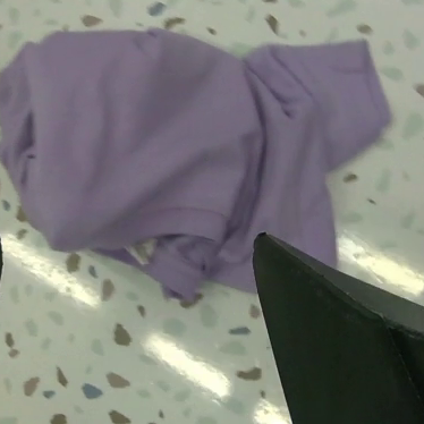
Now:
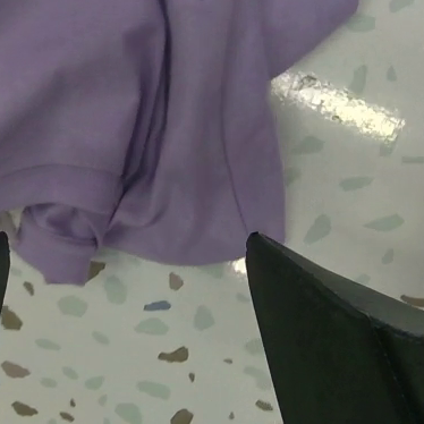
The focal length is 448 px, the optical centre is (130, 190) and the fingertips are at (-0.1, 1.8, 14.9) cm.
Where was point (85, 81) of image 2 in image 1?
[214, 159]
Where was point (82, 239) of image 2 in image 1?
[196, 264]
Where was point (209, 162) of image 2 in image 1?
[286, 220]
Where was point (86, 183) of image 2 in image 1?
[207, 220]
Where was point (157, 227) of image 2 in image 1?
[246, 265]
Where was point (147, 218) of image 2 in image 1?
[241, 257]
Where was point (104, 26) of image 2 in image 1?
[229, 130]
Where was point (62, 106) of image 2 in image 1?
[199, 172]
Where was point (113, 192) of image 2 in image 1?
[222, 230]
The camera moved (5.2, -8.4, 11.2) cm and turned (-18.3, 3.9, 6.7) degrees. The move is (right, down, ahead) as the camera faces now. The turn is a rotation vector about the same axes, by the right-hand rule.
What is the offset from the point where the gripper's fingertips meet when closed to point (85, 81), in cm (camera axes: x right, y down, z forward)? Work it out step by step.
In image 1: (214, 159)
Lens distortion: small
Without the rotation = (214, 159) rotated by (18.3, -3.9, -6.7) degrees = (175, -1)
Shift in x = 175 − 85 = 90 px
Pixels from centre = 175 − 130 = 45 px
Depth = (focal length × move right − pixels from centre × move ahead) / shift = (448 × 5.2 − 45 × 11.2) / 90 = (2329.6 − 504) / 90 = 1825.6 / 90 = 20.3 cm
Right of the camera = (x − centre x) × depth / focal length = (85 − 130) × 20.3 / 448 = -2.0 cm
Down from the camera = (y − centre y) × depth / focal length = (81 − 190) × 20.3 / 448 = -4.9 cm
Offset = (right, down, depth) − fingertips = (-2.0, -4.9, 20.3) − (-0.1, 1.8, 14.9) = (-1.9, -6.7, 5.4) cm
Is that point where the fingertips would close? no
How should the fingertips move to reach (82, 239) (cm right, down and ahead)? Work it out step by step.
In image 1: (196, 264)
Lens distortion: small
Without the rotation = (196, 264) rotated by (18.3, -3.9, -6.7) degrees = (165, 114)
Shift in y = 114 − 239 = -125 px
Pixels from centre = 114 − 190 = -76 px
Depth = (focal length × move down − pixels from centre × move ahead) / shift = (448 × (-8.4) − (-76) × 11.2) / (-125) = (-3763.2 − (-851.2)) / (-125) = -2912 / (-125) = 23.3 cm
Right of the camera = (x − centre x) × depth / focal length = (82 − 130) × 23.3 / 448 = -2.5 cm
Down from the camera = (y − centre y) × depth / focal length = (239 − 190) × 23.3 / 448 = 2.5 cm
Offset = (right, down, depth) − fingertips = (-2.5, 2.5, 23.3) − (-0.1, 1.8, 14.9) = (-2.4, 0.7, 8.4) cm
Is that point where the fingertips would close? no
